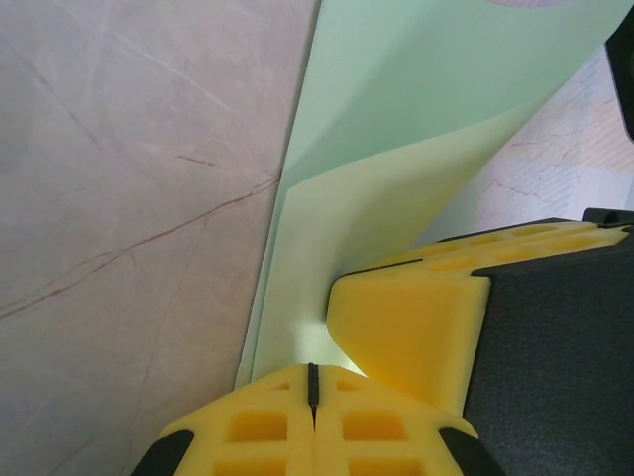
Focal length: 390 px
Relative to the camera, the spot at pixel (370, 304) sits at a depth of 0.08 m.
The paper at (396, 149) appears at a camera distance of 0.09 m.
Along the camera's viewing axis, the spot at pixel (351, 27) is 0.08 m out.
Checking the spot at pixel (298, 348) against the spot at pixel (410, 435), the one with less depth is the spot at pixel (410, 435).
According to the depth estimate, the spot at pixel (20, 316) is 0.05 m from the camera.
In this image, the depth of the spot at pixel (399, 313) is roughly 0.08 m.
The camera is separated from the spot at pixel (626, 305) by 0.06 m.
